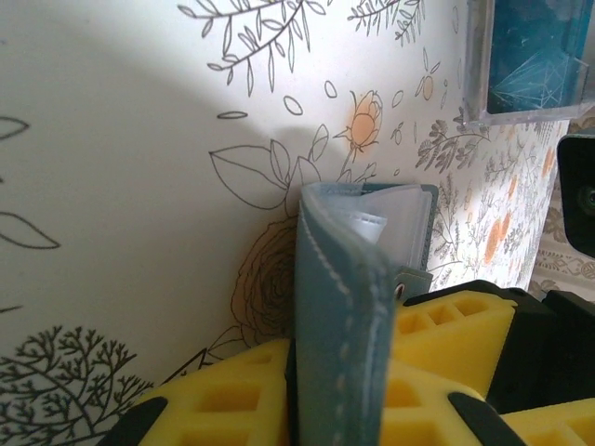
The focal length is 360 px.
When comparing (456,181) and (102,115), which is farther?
(456,181)

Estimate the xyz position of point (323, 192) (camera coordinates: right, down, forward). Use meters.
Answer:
(0.007, -0.009, 0.106)

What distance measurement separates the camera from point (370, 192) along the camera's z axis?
127mm

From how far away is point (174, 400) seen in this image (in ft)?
0.206

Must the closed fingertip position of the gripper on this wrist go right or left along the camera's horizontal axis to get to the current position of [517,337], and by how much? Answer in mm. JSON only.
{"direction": "right", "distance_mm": 75}

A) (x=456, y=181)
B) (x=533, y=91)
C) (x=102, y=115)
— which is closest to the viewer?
(x=102, y=115)

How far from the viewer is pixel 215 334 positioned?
0.087 metres

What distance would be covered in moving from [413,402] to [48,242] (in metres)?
0.066

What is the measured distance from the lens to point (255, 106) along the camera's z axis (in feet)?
0.264

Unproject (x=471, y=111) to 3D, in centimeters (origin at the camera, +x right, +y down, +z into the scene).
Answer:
(8.8, -5.8, 18.5)

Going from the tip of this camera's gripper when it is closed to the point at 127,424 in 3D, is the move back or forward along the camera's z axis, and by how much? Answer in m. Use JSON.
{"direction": "back", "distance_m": 0.038}

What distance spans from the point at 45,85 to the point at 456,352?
0.434ft

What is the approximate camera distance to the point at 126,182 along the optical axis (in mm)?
63

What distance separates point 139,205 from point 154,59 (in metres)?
0.025

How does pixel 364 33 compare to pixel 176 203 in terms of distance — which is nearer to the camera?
pixel 176 203

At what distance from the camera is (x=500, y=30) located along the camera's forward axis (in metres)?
0.161

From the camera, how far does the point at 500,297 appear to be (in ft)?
0.436

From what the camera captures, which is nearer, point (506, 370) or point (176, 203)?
point (176, 203)

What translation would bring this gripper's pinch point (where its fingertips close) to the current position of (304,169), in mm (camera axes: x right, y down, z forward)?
(-1, -49, 4)

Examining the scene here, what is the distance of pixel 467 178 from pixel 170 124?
18.9 cm

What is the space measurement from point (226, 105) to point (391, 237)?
0.298ft

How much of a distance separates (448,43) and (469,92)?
3.7cm

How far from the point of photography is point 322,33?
0.091 m

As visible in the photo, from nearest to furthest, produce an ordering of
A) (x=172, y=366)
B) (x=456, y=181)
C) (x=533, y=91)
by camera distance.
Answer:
(x=172, y=366)
(x=533, y=91)
(x=456, y=181)

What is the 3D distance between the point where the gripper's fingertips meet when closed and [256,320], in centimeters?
1.6

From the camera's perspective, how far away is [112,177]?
2.39 inches

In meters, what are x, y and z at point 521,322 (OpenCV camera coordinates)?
(0.077, 0.035, 0.125)
